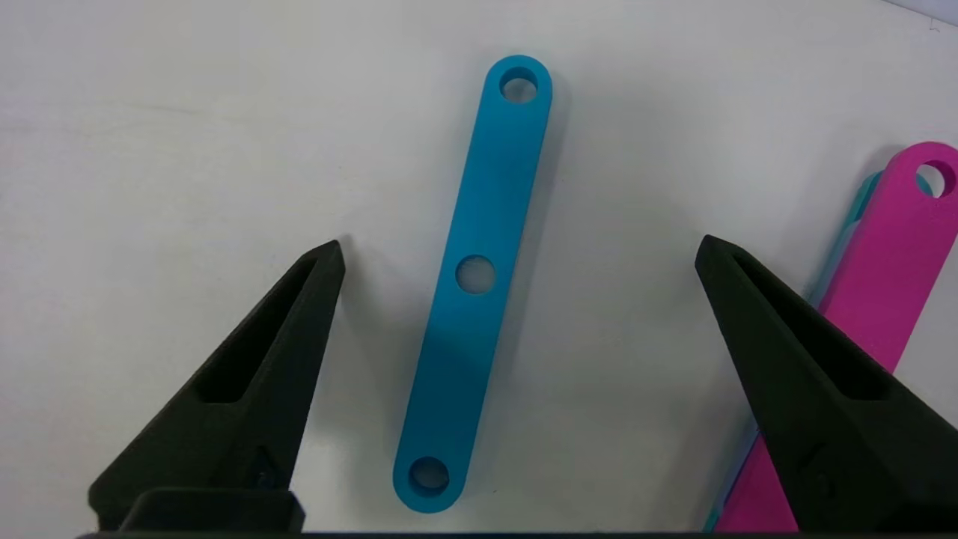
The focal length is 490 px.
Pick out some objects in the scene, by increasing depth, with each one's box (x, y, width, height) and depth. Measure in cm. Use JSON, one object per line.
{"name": "pink plastic strip", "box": [716, 142, 242, 390], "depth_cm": 11.8}
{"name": "blue plastic strip", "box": [393, 55, 159, 458], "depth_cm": 11.8}
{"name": "blue plastic strip", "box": [703, 172, 230, 361], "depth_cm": 12.7}

